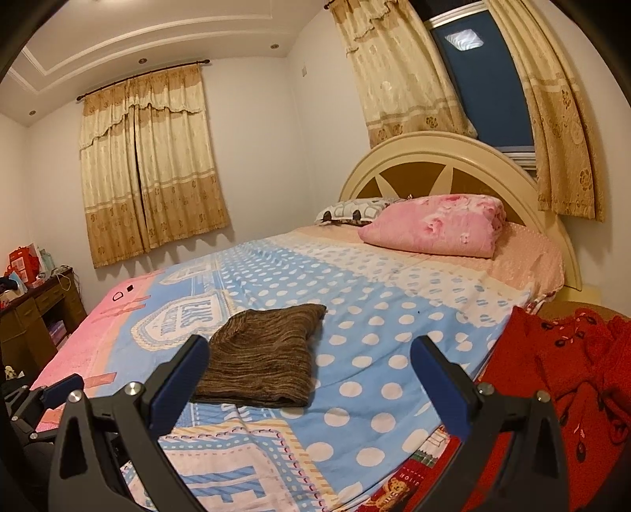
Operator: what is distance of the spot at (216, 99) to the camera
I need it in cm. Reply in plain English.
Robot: 184 cm or so.
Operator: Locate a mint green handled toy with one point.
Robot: I'd need a view that shows the mint green handled toy, and this one doesn't.
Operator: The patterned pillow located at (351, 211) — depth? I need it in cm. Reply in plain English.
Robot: I'd estimate 133 cm.
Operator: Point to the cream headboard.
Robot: (454, 157)
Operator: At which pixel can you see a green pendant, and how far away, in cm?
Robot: I don't see any green pendant in this image.
